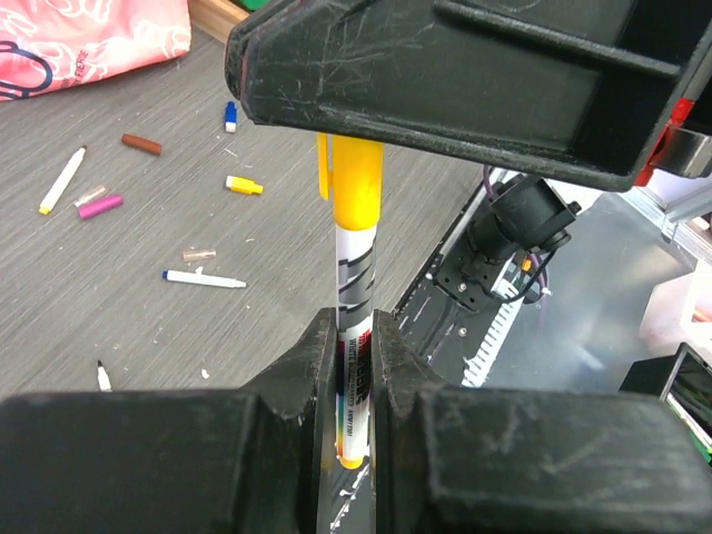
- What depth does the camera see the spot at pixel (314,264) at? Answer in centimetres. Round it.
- 50cm
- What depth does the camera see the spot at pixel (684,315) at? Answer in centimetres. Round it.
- 55cm
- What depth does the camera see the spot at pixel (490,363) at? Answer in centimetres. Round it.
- 53cm
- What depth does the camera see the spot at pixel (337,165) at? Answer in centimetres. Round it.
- 9cm
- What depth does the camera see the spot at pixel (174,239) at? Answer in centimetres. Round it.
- 46cm
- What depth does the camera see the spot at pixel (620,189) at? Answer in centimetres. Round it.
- 9cm
